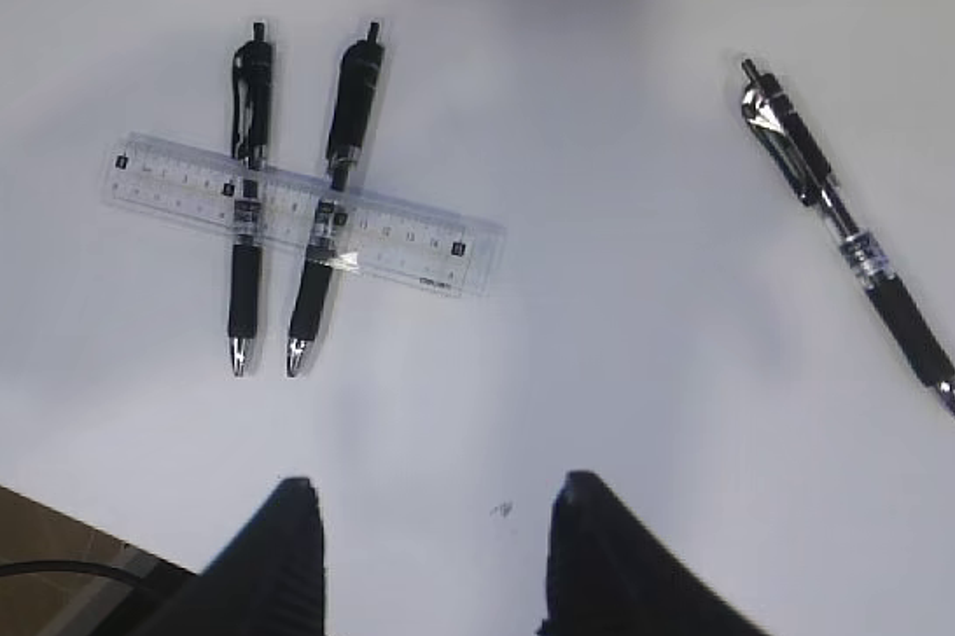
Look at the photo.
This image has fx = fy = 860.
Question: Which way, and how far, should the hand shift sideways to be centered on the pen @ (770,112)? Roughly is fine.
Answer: 127 millimeters right

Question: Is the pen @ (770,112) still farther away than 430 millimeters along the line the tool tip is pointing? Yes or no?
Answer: no

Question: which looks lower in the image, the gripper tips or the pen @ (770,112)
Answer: the gripper tips

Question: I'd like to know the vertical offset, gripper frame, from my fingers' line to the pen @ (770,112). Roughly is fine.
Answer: 13 millimeters up

